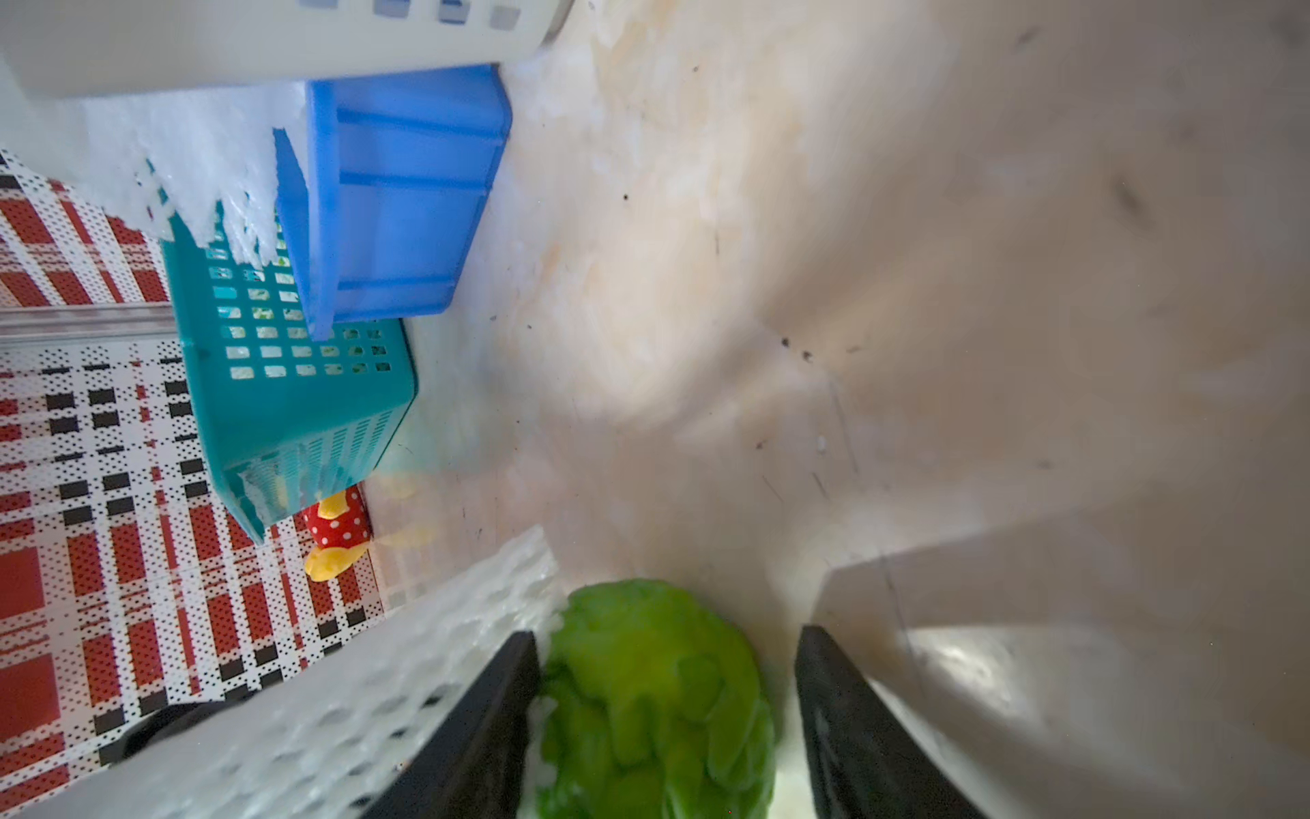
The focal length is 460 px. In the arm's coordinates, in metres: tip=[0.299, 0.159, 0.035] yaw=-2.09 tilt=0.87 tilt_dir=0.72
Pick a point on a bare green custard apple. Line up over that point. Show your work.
Bare green custard apple: pixel (657, 743)
Where the gripper would land: (662, 664)
Error right in the image ≈ 0.007 m
Error up in the image ≈ -0.008 m
Image right, in the arm's axes = (cos(yaw), sin(yaw)) = (cos(-2.09), sin(-2.09)) = (-0.496, -0.868)
Image up, in the arm's axes = (-sin(yaw), cos(yaw)) = (0.868, -0.496)
Move = error right × image right + error up × image up = 0.007 × (-0.496, -0.868) + (-0.008) × (0.868, -0.496) = (-0.010, -0.002) m
New position = tip + move = (0.299, 0.159) + (-0.010, -0.002) = (0.289, 0.157) m
Length of the move = √((-0.010)² + (-0.002)²) = 0.010 m
Lined up before the move (within 0.02 m)? 0.010 < 0.02, so yes
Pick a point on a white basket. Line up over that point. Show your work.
White basket: pixel (229, 46)
Where the gripper would land: (662, 664)
Error right in the image ≈ -0.074 m
Error up in the image ≈ 0.115 m
Image right, in the arm's axes = (cos(yaw), sin(yaw)) = (cos(-2.09), sin(-2.09)) = (-0.496, -0.868)
Image up, in the arm's axes = (-sin(yaw), cos(yaw)) = (0.868, -0.496)
Move = error right × image right + error up × image up = -0.074 × (-0.496, -0.868) + 0.115 × (0.868, -0.496) = (0.137, 0.007) m
New position = tip + move = (0.299, 0.159) + (0.137, 0.007) = (0.436, 0.166) m
Length of the move = √(0.137² + 0.007²) = 0.137 m
Lined up before the move (within 0.02 m)? 0.137 ≥ 0.02, so no
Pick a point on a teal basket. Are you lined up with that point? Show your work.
Teal basket: pixel (297, 405)
Where the gripper would land: (662, 664)
Error right in the image ≈ -0.260 m
Error up in the image ≈ 0.012 m
Image right, in the arm's axes = (cos(yaw), sin(yaw)) = (cos(-2.09), sin(-2.09)) = (-0.496, -0.868)
Image up, in the arm's axes = (-sin(yaw), cos(yaw)) = (0.868, -0.496)
Move = error right × image right + error up × image up = -0.260 × (-0.496, -0.868) + 0.012 × (0.868, -0.496) = (0.139, 0.220) m
New position = tip + move = (0.299, 0.159) + (0.139, 0.220) = (0.438, 0.379) m
Length of the move = √(0.139² + 0.220²) = 0.260 m
Lined up (within 0.02 m)? 0.260 ≥ 0.02, so no
